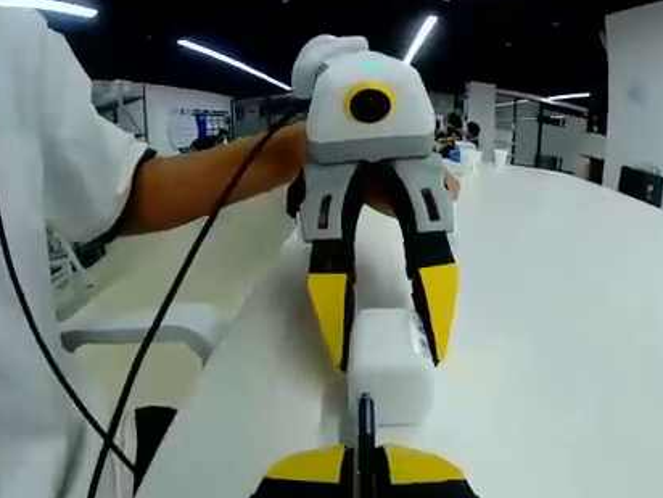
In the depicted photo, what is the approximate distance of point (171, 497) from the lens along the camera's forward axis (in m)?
0.100

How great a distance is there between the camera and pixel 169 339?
37.7 cm

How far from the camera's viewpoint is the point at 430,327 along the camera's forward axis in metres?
0.165

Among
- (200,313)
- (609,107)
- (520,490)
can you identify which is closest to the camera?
(520,490)

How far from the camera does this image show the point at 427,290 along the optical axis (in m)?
0.170

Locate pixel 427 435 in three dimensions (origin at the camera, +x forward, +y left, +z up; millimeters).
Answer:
(128, -41, -81)

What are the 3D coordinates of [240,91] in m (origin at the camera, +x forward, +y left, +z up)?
(6.551, 1.968, 3.407)

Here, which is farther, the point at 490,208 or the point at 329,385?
the point at 490,208

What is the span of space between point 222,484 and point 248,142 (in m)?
0.287

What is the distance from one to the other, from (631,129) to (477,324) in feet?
11.208

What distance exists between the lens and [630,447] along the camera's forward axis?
0.093 meters

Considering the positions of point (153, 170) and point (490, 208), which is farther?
point (490, 208)

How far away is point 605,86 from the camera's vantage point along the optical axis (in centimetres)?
239.2

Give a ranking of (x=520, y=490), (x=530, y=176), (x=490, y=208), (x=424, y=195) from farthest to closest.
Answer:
(x=530, y=176) → (x=490, y=208) → (x=424, y=195) → (x=520, y=490)

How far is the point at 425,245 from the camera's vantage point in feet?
0.594

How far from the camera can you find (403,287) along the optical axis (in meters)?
0.272

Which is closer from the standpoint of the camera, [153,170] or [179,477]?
[179,477]

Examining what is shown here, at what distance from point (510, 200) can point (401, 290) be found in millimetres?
533

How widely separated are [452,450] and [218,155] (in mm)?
314

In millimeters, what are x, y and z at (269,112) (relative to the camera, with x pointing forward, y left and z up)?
(6504, 1290, 2819)

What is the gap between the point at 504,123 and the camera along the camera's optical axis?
20.614 feet

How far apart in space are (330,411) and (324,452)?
5.4 centimetres

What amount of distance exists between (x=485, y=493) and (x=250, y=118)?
7.333 m
